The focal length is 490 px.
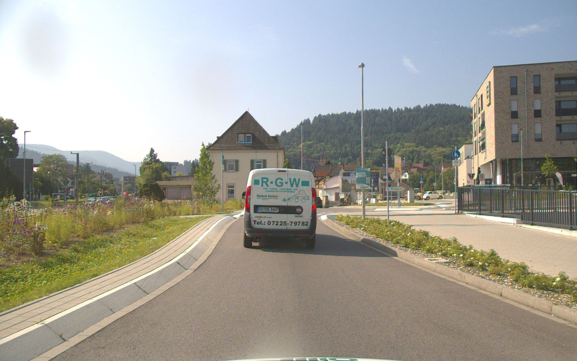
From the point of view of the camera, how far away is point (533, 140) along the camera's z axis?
215ft

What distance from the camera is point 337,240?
43.9 feet

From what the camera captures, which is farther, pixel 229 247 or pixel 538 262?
pixel 229 247

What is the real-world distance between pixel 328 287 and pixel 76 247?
6.35 metres

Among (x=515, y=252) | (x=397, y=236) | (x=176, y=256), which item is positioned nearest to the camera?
(x=176, y=256)

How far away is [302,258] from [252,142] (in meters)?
65.3

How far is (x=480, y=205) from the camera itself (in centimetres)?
2228

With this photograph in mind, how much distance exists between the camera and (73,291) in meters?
5.81

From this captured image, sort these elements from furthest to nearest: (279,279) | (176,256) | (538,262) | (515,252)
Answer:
(515,252) > (538,262) > (176,256) > (279,279)

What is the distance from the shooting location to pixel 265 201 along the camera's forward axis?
11.0m

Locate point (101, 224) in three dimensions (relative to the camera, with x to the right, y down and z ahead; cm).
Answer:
(-561, 131, 1419)

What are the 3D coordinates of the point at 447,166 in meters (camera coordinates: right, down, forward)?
(8.02, -0.53, 25.19)

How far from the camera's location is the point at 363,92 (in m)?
20.4

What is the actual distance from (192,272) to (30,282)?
2.45 m

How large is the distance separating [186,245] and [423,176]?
5235cm

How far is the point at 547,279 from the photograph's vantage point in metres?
6.98

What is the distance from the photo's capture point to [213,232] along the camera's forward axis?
13811 mm

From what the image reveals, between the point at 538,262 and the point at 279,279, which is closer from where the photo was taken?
the point at 279,279

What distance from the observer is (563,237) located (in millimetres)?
13860

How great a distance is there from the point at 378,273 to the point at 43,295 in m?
5.27

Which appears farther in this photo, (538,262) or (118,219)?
(118,219)

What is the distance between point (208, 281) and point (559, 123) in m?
71.6

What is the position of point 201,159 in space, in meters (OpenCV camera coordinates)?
(-9.39, -1.71, 49.41)
